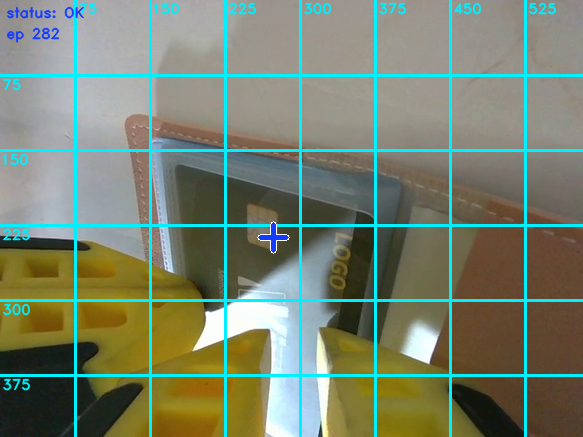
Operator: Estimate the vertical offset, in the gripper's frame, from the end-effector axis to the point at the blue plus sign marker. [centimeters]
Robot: Up: 3.0 cm
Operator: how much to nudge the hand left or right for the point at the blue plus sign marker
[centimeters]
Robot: Left: 0.5 cm
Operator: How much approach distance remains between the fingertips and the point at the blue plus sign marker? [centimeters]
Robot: About 0.5 cm
